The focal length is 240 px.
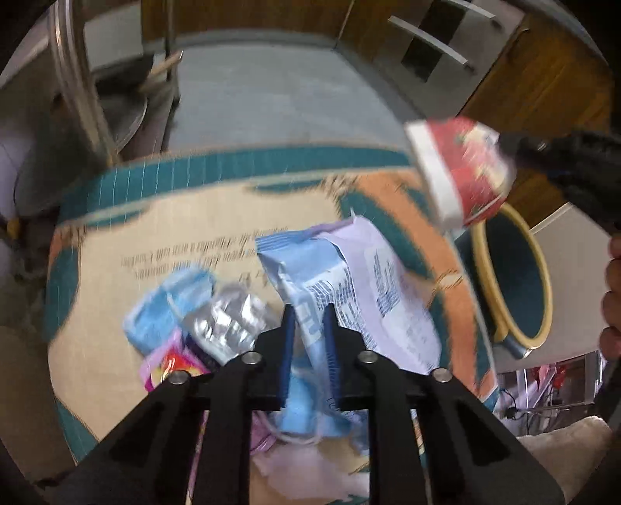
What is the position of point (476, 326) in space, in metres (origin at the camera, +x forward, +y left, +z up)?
(0.236, -0.210, -0.090)

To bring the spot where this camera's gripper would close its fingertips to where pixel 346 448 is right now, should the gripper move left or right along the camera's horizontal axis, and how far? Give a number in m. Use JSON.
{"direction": "right", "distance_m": 0.034}

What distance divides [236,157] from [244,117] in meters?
0.507

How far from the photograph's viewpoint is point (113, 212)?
0.194m

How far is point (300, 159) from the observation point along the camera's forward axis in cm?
27.8

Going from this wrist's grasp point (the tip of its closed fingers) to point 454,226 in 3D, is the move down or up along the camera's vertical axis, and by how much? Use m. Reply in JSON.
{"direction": "up", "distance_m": 0.054}

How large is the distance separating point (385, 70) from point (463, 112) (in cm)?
49.2

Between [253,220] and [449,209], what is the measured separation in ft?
0.580

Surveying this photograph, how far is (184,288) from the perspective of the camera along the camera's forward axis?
0.547 ft

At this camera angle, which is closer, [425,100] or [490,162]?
[490,162]

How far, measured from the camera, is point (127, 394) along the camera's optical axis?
0.442 ft

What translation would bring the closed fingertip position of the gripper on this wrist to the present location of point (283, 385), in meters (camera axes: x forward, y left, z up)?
(-0.064, 0.007, -0.006)

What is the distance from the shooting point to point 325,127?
0.696 meters

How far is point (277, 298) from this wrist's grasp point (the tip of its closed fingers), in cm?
8.2

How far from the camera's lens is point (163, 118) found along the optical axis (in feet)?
1.468

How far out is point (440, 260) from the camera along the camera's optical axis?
26.5 cm

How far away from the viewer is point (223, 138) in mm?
581

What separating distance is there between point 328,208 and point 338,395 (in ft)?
0.714

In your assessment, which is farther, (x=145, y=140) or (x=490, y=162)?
(x=145, y=140)

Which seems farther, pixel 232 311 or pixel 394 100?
pixel 394 100

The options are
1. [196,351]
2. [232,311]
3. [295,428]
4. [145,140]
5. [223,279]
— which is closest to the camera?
[295,428]

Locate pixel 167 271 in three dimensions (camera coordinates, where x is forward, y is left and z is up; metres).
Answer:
(0.191, 0.129, -0.015)

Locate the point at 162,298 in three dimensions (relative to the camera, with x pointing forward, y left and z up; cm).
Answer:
(15.6, 11.2, -3.3)

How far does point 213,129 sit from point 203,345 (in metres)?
0.658

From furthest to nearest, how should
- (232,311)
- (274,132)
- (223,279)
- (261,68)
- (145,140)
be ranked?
(261,68) > (274,132) > (145,140) > (223,279) > (232,311)

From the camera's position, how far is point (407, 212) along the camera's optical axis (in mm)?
284

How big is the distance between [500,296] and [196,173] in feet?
1.303
